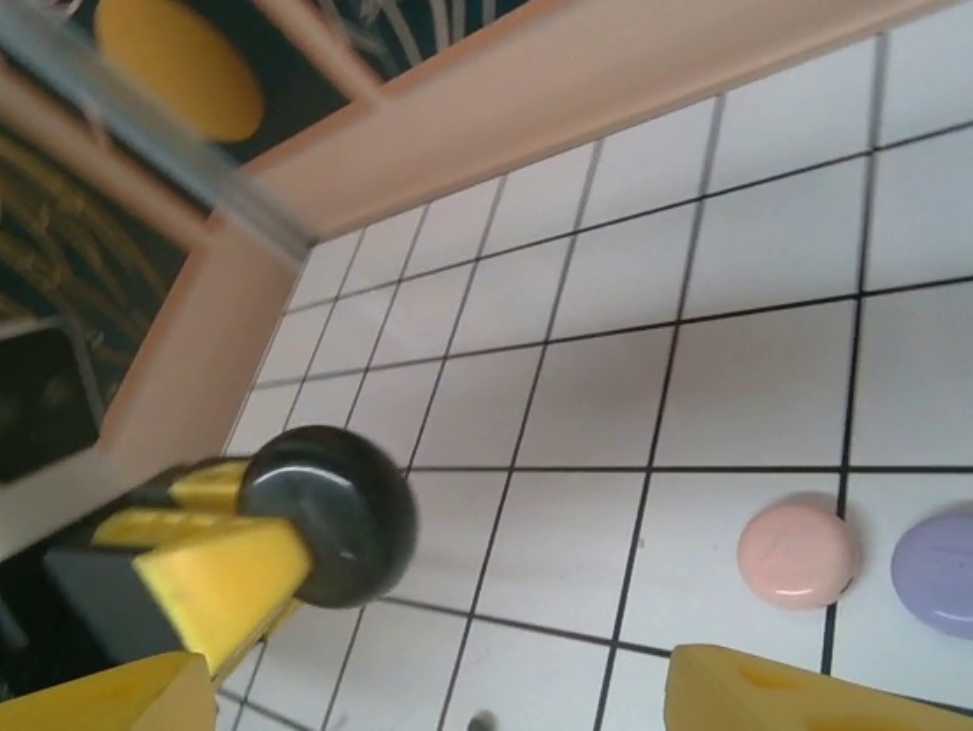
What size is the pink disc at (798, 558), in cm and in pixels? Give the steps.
Real size ≈ 4.6 cm
Opposite edges: (798, 505), (798, 608)
Size in pixels = 608 - 505 = 103 px
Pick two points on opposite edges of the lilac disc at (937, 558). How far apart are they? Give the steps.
Real size ≈ 4.6 cm
Opposite edges: (937, 513), (937, 629)
Size in pixels = 629 - 513 = 116 px
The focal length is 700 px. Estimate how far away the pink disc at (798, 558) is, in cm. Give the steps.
Distance = focal length × real size / size in pixels = 700 × 4.6 / 103 = 31.3 cm
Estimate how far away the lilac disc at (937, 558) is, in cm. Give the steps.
Distance = focal length × real size / size in pixels = 700 × 4.6 / 116 = 27.8 cm
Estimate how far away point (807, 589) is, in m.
0.299
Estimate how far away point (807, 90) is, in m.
0.448
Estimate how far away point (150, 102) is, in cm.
75.6
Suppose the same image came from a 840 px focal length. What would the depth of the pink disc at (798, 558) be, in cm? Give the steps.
Distance = focal length × real size / size in pixels = 840 × 4.6 / 103 = 37.5 cm
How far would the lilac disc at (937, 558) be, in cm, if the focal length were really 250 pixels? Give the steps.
Distance = focal length × real size / size in pixels = 250 × 4.6 / 116 = 9.9 cm
